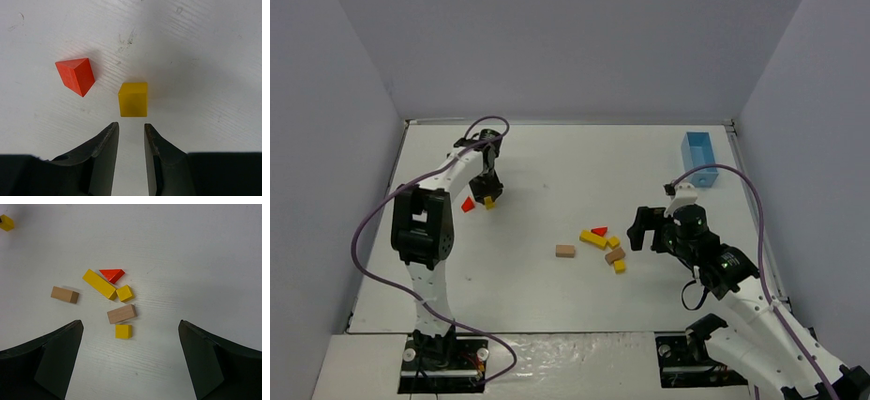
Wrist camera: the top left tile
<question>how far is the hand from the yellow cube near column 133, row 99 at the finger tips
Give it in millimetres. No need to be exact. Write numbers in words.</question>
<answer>Twenty-four millimetres</answer>
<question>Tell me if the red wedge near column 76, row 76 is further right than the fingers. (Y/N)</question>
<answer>N</answer>
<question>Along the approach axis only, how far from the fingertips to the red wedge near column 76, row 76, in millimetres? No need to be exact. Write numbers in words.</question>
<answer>Twenty-one millimetres</answer>
